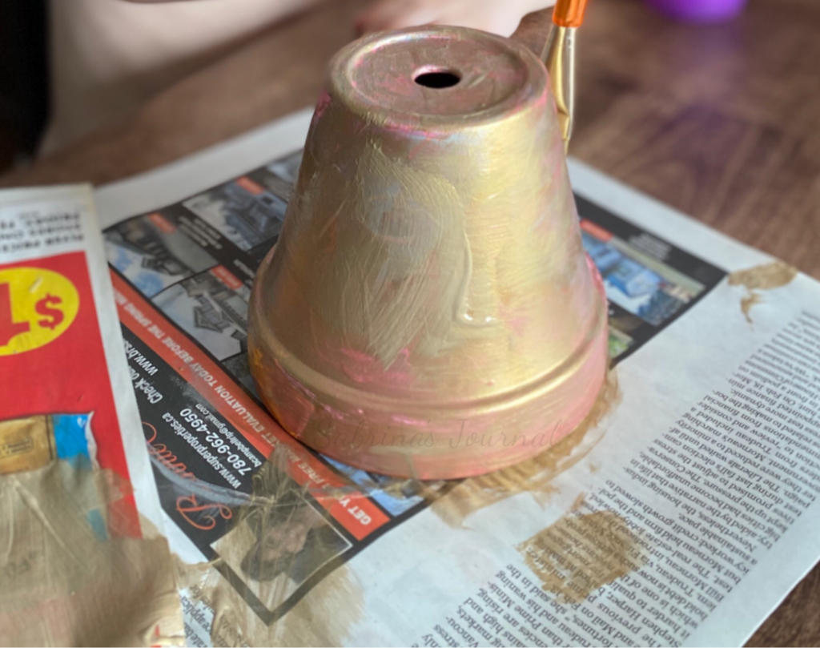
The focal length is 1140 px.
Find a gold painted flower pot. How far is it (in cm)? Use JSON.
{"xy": [432, 267], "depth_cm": 33.1}
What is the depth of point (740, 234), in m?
0.489
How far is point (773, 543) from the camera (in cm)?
36.3
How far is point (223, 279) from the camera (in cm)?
43.9
